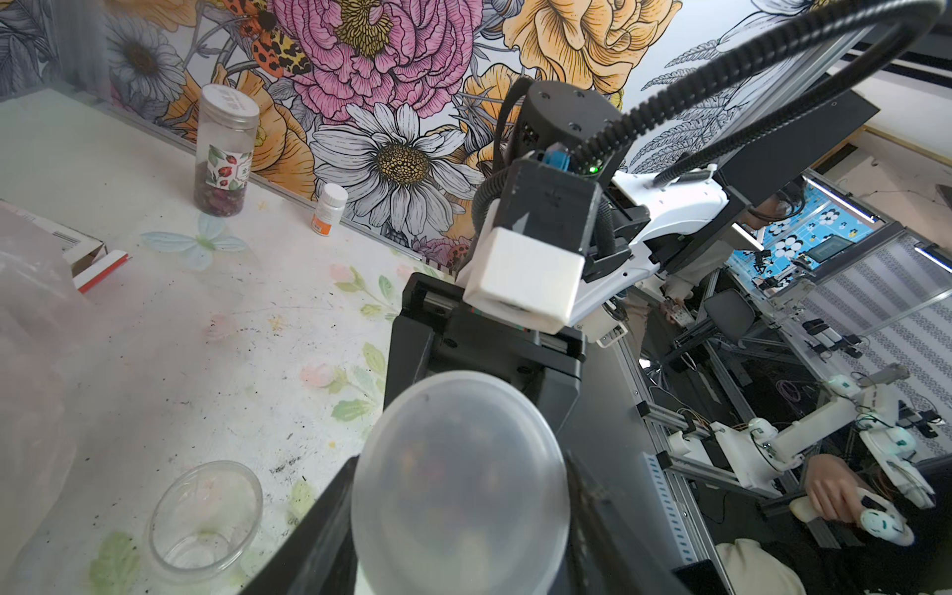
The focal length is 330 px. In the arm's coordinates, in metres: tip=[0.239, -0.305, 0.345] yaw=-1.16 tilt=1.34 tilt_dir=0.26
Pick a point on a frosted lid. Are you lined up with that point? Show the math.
Frosted lid: at (459, 474)
Spot straight below the gripper: (466, 476)
Gap right in the image ≈ -0.009 m
Gap up in the image ≈ -0.004 m
Image right, in the arm's axes = (cos(yaw), sin(yaw)) = (cos(-1.16), sin(-1.16)) = (0.399, -0.917)
Image up, in the arm's axes = (-sin(yaw), cos(yaw)) = (0.917, 0.399)
Move = gap right · image right + gap up · image up = -0.009 · (0.399, -0.917) + (-0.004) · (0.917, 0.399) = (-0.007, 0.007) m
New position = tip + move = (0.239, -0.305) + (-0.007, 0.007) = (0.232, -0.298) m
Length of the move = √((-0.007)² + 0.007²) = 0.010 m
Lined up (within 0.02 m)? 0.010 < 0.02, so yes
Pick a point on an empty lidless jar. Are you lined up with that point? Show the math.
Empty lidless jar: at (206, 519)
Spot straight below the gripper: (466, 476)
Gap right in the image ≈ -0.062 m
Gap up in the image ≈ 0.020 m (measured in the arm's xy plane; from this camera angle, the point appears below the landing spot)
Image right, in the arm's axes = (cos(yaw), sin(yaw)) = (cos(-1.16), sin(-1.16)) = (0.399, -0.917)
Image up, in the arm's axes = (-sin(yaw), cos(yaw)) = (0.917, 0.399)
Move = gap right · image right + gap up · image up = -0.062 · (0.399, -0.917) + 0.020 · (0.917, 0.399) = (-0.006, 0.065) m
New position = tip + move = (0.239, -0.305) + (-0.006, 0.065) = (0.233, -0.240) m
Length of the move = √((-0.006)² + 0.065²) = 0.065 m
Lined up (within 0.02 m)? 0.065 ≥ 0.02, so no
